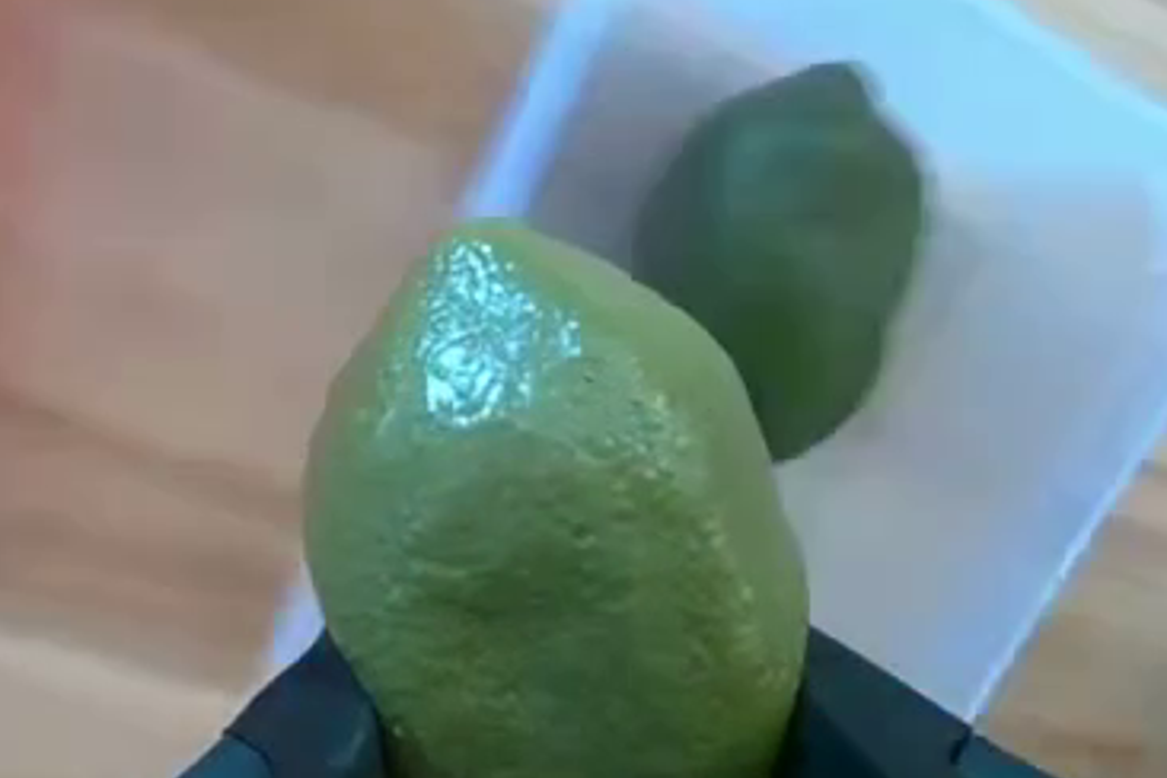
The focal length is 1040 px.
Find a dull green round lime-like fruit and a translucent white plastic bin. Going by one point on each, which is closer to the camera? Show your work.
Dull green round lime-like fruit: pixel (559, 569), depth ≈ 8.0 cm
Translucent white plastic bin: pixel (1092, 266), depth ≈ 24.6 cm
Depths: 8.0 < 24.6
Closer to the camera: dull green round lime-like fruit
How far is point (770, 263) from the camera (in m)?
0.181
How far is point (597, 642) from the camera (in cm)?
8.2
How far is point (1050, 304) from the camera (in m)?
0.248
